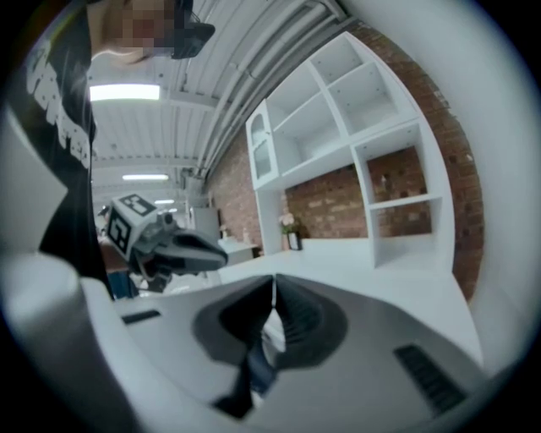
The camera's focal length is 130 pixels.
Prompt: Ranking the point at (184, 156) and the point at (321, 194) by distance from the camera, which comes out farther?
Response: the point at (184, 156)

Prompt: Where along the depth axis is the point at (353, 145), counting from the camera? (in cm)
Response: approx. 40.7 cm

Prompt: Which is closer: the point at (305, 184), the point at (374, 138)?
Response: the point at (374, 138)

